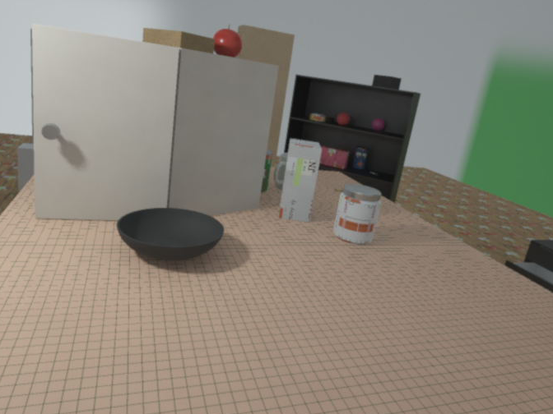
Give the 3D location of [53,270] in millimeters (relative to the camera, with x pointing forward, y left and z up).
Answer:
(569, 308, -88)

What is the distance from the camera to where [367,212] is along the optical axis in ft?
2.638

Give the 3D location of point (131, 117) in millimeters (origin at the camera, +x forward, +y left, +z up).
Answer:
(707, 253, 156)

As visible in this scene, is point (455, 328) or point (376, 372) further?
point (455, 328)

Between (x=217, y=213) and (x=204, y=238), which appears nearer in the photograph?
(x=204, y=238)

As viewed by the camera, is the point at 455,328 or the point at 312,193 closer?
the point at 455,328

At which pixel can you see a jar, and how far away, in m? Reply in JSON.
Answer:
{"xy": [357, 213], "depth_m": 0.805}

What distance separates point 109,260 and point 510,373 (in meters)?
0.561

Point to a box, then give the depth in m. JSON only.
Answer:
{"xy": [178, 39], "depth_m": 0.759}

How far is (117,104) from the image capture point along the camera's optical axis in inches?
27.29

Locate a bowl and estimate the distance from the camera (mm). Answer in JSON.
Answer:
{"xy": [169, 232], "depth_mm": 728}

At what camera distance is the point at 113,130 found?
705mm

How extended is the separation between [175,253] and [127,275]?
7.3cm

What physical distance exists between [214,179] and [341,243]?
0.952 feet

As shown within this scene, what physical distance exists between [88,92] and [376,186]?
1836mm

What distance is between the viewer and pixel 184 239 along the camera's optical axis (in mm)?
720

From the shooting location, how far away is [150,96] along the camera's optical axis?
0.704 metres

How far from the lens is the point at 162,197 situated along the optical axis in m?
0.770

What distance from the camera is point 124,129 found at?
2.330 feet

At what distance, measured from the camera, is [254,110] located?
85.5 cm
